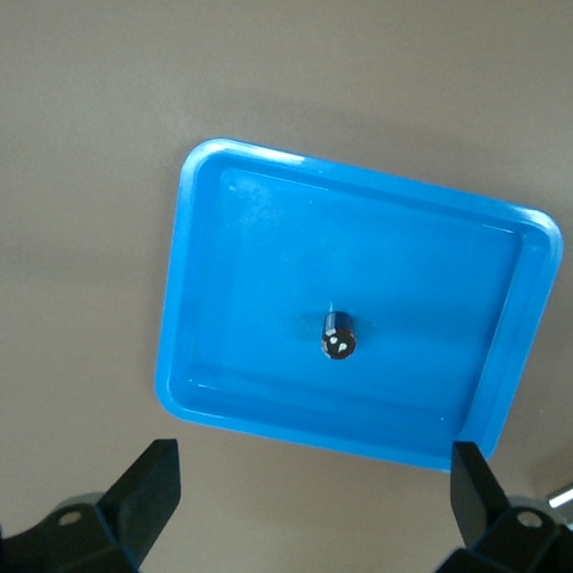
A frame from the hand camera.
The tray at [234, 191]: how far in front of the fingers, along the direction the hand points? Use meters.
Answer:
About 0.260 meters
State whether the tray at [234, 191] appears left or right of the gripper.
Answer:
Left
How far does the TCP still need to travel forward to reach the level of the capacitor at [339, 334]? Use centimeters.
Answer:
About 23.5 centimeters
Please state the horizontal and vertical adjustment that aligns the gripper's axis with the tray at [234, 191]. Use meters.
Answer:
0.088 meters to the left and 0.129 meters up
